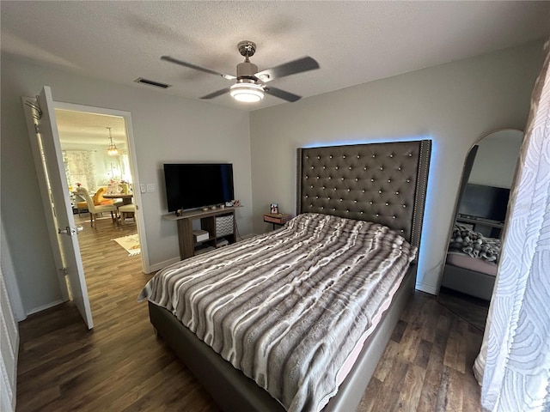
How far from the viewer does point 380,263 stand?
1.96 metres

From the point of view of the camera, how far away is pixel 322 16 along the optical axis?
145 cm

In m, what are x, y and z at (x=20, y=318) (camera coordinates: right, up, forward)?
(-2.48, -1.09, 2.17)

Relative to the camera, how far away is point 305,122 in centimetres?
325

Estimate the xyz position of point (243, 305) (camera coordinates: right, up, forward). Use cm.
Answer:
(-19, -62, 139)

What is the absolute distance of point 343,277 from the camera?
1.72 m

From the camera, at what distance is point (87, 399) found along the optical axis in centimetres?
144

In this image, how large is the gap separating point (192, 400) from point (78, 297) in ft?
5.01

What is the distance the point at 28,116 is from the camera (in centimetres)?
210

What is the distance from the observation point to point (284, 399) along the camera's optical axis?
3.29 ft

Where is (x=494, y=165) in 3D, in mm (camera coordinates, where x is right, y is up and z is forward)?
(1980, 368, 2016)

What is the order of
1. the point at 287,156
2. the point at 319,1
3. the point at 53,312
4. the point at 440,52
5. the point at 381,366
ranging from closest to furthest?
the point at 319,1
the point at 381,366
the point at 440,52
the point at 53,312
the point at 287,156

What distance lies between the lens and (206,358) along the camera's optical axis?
1.37 meters

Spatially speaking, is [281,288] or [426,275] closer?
[281,288]

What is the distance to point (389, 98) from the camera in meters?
2.52

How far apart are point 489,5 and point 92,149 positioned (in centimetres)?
1041

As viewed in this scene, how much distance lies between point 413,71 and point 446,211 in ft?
4.94

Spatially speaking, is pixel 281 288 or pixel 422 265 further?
pixel 422 265

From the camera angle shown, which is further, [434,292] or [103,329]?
[434,292]

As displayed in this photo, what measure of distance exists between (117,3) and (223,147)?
240cm

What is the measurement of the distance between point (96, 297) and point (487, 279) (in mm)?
4032

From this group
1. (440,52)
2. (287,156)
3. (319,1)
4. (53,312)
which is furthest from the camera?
(287,156)

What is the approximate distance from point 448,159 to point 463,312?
4.99 feet
